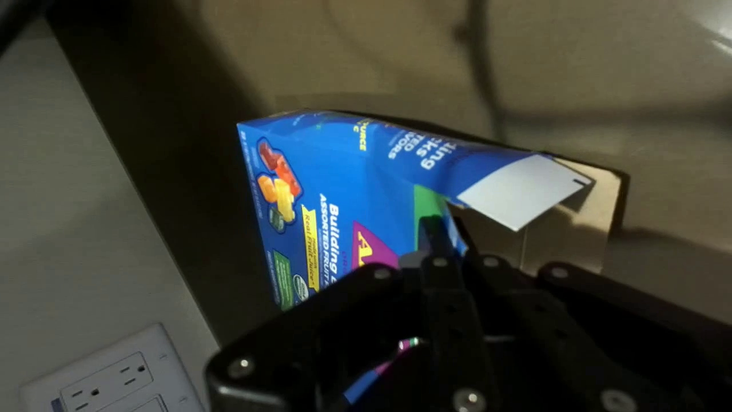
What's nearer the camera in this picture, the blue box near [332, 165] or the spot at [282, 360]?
That's the spot at [282, 360].
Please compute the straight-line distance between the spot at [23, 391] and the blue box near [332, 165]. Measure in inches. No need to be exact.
approx 15 in
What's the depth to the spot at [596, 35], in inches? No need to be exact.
It's 7 in away.
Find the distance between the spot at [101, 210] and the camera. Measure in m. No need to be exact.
It's about 0.50 m away.
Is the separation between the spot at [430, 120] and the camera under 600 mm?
Yes
